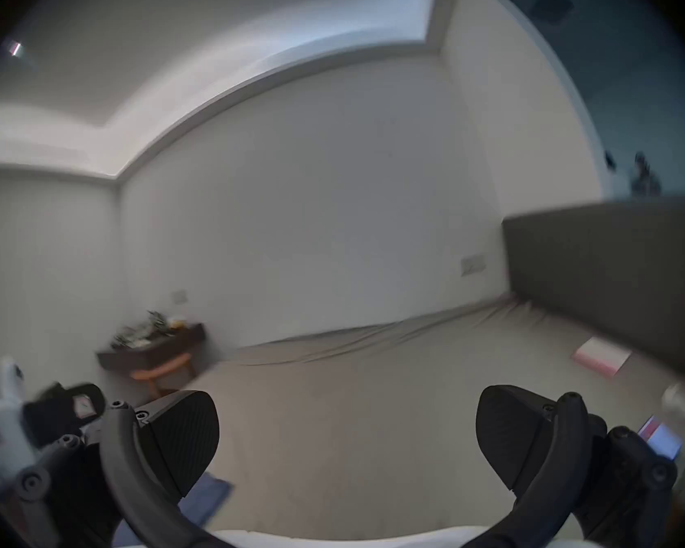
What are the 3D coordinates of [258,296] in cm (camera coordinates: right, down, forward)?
(-57.3, 14.9, 150.9)

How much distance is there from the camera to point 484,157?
1.27 metres

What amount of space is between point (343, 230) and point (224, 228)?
850mm

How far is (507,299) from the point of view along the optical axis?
3.994 feet

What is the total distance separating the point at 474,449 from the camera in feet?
1.27

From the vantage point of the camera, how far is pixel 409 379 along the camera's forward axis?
2.591 feet

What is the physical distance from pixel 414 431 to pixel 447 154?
5.027 feet

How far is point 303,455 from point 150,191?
231.1cm

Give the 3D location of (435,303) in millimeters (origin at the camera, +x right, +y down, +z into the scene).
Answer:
(594, 189, 1403)

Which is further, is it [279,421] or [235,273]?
[235,273]

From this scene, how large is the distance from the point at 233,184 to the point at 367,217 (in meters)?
0.98

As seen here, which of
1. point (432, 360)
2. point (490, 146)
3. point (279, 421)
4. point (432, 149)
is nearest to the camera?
point (279, 421)

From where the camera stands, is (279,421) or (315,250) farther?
(315,250)

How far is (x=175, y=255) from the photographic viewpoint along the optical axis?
1559 mm

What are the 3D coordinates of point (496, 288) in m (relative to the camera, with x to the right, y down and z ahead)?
(1.044, 0.091, 1.352)

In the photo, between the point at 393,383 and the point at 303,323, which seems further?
the point at 303,323

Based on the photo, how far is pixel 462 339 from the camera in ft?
3.19

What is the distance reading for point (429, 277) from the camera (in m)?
1.39

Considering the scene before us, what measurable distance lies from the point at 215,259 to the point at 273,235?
19.20 inches

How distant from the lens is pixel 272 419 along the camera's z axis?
71.3 cm

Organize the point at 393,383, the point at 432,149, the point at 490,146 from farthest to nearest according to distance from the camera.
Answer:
1. the point at 432,149
2. the point at 490,146
3. the point at 393,383

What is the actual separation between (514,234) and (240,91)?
2.06 meters

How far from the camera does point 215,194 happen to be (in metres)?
1.48
